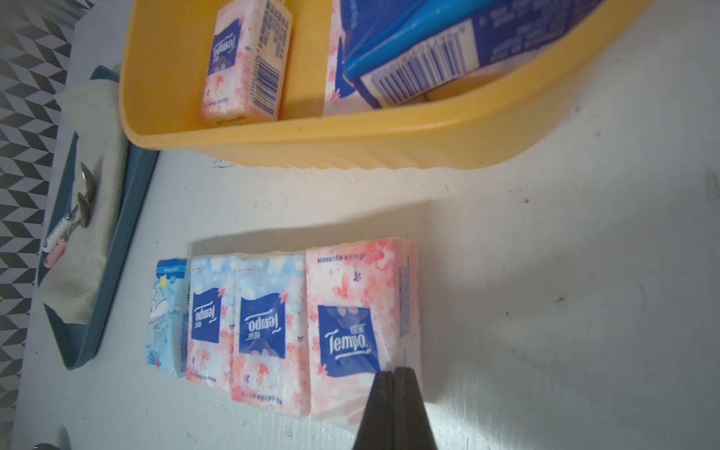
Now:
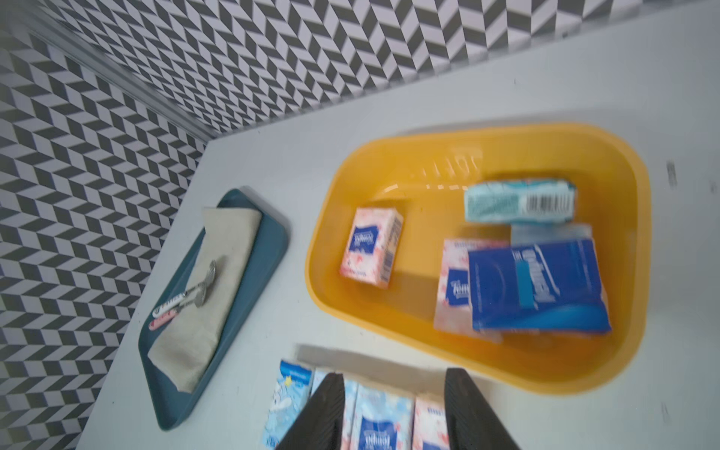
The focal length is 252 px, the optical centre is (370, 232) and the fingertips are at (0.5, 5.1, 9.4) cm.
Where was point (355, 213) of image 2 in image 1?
[215, 20]
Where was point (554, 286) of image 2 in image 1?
out of view
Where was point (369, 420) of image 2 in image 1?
[251, 300]
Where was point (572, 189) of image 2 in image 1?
out of view
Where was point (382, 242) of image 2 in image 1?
[246, 41]
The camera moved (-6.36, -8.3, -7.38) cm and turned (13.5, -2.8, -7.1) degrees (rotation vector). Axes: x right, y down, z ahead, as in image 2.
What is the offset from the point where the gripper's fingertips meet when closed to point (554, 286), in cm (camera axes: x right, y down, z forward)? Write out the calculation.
Same point in image 1: out of view, so can't triangulate
Depth by eye ≈ 14.8 cm
Right of the camera ≈ 10.8 cm
Down from the camera ≈ 3.0 cm
Offset = (right, down, depth) − fingertips = (10.8, 3.0, 14.8) − (0.5, 5.1, 9.4) = (10.3, -2.1, 5.4) cm
Between the fingers? no
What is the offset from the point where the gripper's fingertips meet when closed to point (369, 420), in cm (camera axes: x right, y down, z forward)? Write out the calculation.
Same point in image 1: (251, 300)
Lens distortion: small
With the camera's turn undone = (251, 300) rotated by (-13.5, 2.8, 7.1) degrees = (244, 350)
Parallax in x = 244 − 369 = -125 px
Pixels from centre = 244 − 370 = -126 px
Depth = (focal length × move right − pixels from centre × move ahead) / parallax = (252 × (-6.36) − (-126) × (-7.38)) / (-125) = (-1602.72 − 929.88) / (-125) = -2532.6 / (-125) = 20.3 cm
Right of the camera ≈ -0.1 cm
Down from the camera ≈ 14.2 cm
Offset = (right, down, depth) − fingertips = (-0.1, 14.2, 20.3) − (0.5, 5.1, 9.4) = (-0.6, 9.1, 10.9) cm
Between the fingers? no
